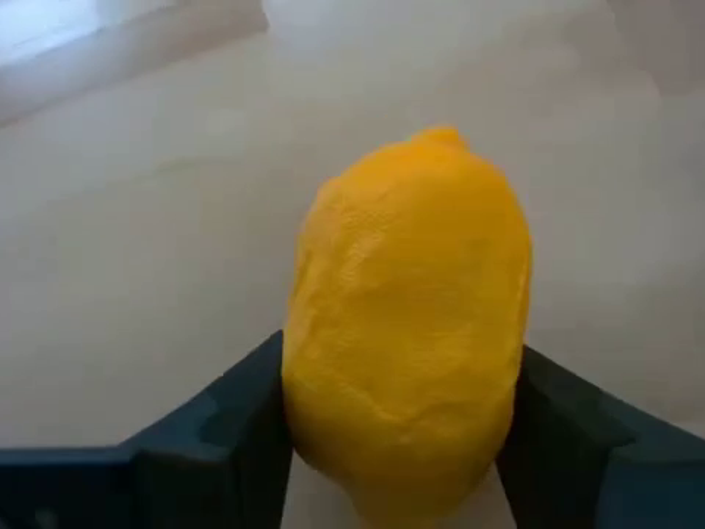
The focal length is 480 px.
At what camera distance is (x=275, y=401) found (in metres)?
0.076

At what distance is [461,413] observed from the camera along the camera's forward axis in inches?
2.79

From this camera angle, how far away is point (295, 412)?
0.251 ft

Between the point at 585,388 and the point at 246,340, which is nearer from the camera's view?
the point at 585,388

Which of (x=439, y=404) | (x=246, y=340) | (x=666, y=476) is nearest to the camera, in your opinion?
(x=666, y=476)

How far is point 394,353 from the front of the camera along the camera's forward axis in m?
0.073

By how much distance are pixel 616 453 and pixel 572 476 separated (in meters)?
0.011

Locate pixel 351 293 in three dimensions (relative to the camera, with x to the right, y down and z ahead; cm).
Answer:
(0.0, 0.4, 7.4)

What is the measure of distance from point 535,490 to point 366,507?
0.029 meters

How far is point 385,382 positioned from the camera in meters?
0.073

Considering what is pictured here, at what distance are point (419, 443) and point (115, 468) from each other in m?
0.048

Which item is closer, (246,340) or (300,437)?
(300,437)

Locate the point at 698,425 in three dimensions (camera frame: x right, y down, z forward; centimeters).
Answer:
(8.6, 4.0, 11.7)

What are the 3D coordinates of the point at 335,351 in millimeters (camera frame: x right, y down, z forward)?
(-3, 14, 74)

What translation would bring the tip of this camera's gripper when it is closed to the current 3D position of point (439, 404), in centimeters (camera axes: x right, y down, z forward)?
(0.5, 0.1, -3.8)

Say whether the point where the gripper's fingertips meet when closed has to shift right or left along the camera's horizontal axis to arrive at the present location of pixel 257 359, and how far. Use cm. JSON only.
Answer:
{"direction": "left", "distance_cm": 2.6}

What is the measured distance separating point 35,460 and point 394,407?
0.160 ft

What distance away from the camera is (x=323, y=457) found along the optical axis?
75 millimetres

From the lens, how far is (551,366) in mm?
85

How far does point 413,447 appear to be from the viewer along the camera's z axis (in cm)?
7.2

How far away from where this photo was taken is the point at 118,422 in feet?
0.399

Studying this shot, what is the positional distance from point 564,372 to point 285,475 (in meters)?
0.053

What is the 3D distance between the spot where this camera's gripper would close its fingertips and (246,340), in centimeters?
4.0

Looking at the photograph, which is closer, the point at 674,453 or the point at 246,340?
the point at 674,453

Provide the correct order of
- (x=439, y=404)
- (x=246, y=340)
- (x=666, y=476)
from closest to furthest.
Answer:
(x=666, y=476) < (x=439, y=404) < (x=246, y=340)
